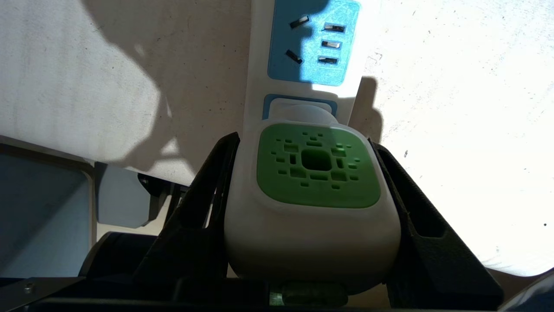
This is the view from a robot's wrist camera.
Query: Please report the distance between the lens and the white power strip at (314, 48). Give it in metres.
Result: 0.113 metres
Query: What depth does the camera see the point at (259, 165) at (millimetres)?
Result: 82 millimetres
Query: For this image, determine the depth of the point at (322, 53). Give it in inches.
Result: 4.5 inches
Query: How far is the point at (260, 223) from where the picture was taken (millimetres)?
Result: 71 millimetres
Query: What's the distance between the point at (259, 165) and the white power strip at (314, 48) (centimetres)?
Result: 6.0 centimetres
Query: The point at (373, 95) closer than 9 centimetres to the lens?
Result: no
